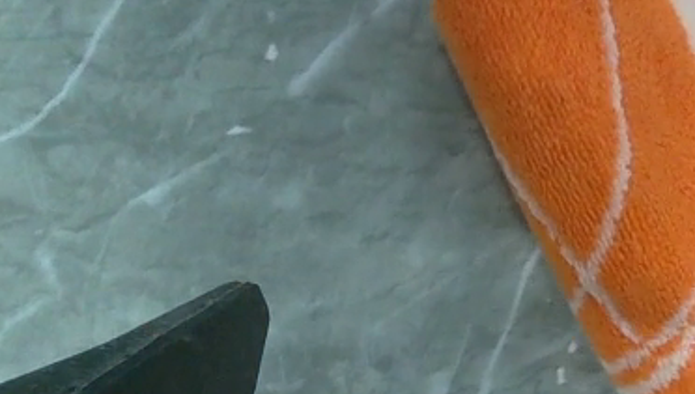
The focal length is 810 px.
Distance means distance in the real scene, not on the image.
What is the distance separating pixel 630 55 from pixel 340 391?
4.50 inches

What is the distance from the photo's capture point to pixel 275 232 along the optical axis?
8.32 inches

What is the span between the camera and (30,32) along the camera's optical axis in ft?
0.658

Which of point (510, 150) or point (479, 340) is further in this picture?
point (479, 340)

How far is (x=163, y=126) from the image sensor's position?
0.675 feet

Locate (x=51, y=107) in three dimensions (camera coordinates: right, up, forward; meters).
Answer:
(-0.066, 0.021, 0.202)

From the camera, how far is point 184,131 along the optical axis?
20.6 centimetres

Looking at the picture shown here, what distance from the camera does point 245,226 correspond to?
210 millimetres

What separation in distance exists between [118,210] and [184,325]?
0.292ft

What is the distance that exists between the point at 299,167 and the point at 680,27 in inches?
3.99

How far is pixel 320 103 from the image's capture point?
0.689 feet

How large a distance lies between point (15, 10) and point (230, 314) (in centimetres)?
10.2

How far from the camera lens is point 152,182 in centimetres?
20.7

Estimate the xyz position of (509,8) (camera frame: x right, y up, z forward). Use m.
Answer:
(0.037, 0.043, 0.182)

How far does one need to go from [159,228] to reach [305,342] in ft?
0.150

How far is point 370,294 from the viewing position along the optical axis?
0.216 metres

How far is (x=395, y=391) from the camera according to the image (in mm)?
219

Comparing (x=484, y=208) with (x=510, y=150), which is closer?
(x=510, y=150)

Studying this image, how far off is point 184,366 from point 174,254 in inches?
3.56

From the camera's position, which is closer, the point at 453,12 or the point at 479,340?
the point at 453,12

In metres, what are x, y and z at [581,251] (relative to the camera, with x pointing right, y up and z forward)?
(0.059, -0.014, 0.197)
